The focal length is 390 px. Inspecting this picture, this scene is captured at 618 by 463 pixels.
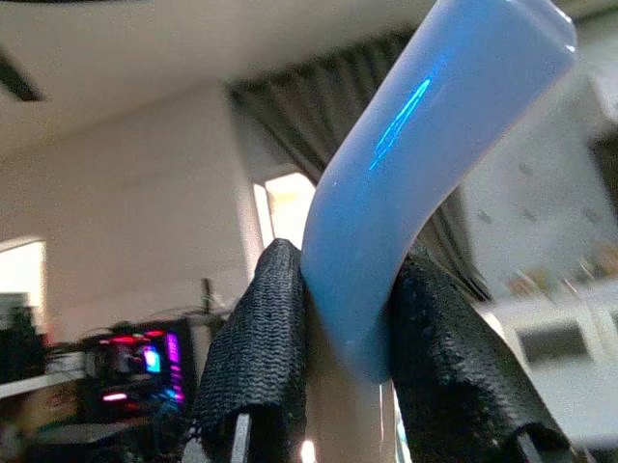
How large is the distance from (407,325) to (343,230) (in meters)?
0.022

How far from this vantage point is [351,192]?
73 mm

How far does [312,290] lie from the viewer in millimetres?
77

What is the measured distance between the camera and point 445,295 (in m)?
0.072

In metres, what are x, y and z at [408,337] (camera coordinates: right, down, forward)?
(0.018, 0.021, 0.073)

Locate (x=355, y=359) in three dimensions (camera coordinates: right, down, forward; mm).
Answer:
(9, 28, 81)

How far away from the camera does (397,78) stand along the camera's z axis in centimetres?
7.5

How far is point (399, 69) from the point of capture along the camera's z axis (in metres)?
0.079

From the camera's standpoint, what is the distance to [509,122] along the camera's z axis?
7.3 centimetres

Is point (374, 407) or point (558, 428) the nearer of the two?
point (558, 428)

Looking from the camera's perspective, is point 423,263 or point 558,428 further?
point 423,263

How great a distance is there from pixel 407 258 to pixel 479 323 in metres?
0.019

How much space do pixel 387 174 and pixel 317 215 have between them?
0.052 feet

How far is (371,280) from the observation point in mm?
76

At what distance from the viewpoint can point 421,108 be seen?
0.069 meters

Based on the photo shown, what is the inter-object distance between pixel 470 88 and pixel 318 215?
0.035 m

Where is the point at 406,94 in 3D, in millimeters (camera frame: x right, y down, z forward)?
(17, -24, 70)

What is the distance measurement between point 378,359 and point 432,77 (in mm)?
56

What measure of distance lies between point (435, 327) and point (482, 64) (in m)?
0.044

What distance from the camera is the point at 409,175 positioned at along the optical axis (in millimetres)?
71
